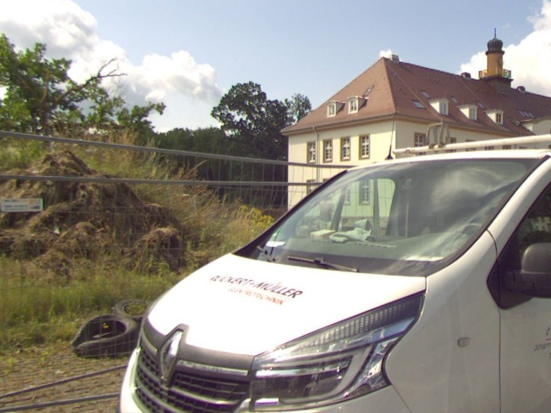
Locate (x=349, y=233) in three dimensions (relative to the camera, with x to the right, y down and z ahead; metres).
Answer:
(0.43, 0.15, 3.46)

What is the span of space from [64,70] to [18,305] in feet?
221

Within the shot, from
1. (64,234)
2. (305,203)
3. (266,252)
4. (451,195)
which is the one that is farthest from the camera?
(64,234)

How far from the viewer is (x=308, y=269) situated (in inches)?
119

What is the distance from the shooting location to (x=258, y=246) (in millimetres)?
3906

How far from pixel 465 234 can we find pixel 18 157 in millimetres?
10595

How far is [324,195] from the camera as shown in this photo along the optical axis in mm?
4078

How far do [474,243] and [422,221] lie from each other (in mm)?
2003

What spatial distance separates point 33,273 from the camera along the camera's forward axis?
9369 mm

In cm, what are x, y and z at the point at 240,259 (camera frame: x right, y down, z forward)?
(-20, 31, 381)

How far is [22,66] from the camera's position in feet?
211

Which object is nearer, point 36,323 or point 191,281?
point 191,281

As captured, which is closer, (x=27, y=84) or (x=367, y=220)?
(x=367, y=220)

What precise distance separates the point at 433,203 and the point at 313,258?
1644mm

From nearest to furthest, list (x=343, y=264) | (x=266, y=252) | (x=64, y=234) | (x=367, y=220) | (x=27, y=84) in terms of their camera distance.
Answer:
(x=343, y=264), (x=367, y=220), (x=266, y=252), (x=64, y=234), (x=27, y=84)

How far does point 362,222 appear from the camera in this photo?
344cm

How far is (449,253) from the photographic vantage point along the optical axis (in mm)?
2616

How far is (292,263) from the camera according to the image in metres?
3.35

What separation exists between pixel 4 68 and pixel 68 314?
59559 millimetres

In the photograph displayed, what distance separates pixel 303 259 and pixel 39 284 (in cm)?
530

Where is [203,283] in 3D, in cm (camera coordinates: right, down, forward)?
(-36, 39, 332)

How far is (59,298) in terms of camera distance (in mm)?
7791

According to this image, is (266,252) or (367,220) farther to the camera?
(266,252)
